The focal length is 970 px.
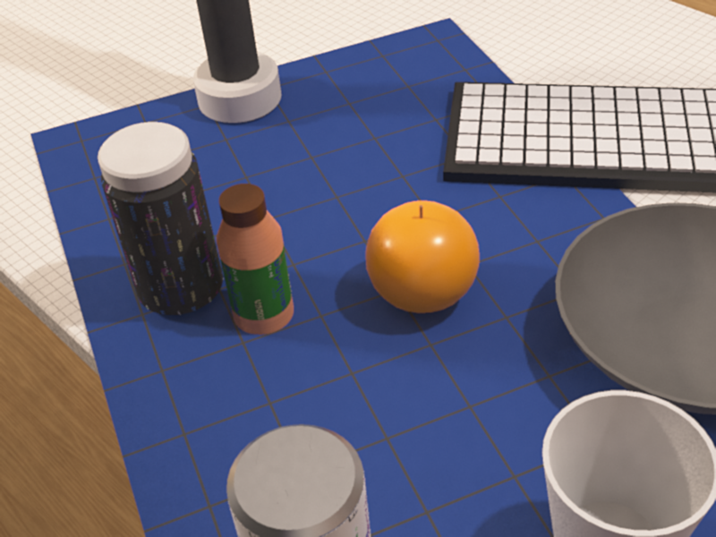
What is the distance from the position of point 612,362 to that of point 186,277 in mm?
297

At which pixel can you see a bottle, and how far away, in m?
(253, 261), 0.644 m

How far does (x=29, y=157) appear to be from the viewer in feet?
2.851

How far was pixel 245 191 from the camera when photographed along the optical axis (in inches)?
25.13

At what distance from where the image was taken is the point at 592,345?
0.643m

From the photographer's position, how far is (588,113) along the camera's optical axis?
0.829 meters

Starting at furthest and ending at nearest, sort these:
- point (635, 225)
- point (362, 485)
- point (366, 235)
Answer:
point (366, 235), point (635, 225), point (362, 485)

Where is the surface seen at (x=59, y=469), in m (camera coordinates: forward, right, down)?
(1.476, -0.454, 0.306)

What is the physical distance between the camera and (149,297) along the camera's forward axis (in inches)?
27.44

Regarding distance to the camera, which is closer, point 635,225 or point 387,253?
point 387,253

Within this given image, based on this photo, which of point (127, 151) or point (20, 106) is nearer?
point (127, 151)

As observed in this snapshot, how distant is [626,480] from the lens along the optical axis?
560mm

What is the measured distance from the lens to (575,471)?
0.551m

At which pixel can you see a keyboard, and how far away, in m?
(583,136), 0.807 m

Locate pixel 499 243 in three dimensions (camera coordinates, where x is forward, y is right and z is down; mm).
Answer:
(745, 109, -19)

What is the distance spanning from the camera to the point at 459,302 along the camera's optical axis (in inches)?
27.69

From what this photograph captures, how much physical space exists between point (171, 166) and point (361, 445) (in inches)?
8.51

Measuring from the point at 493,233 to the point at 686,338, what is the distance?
16.8cm

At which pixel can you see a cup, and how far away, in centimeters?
(627, 468), 55.5 centimeters

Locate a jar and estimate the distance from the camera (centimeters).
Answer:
(161, 217), 64.0 centimeters

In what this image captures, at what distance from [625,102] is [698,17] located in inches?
7.80
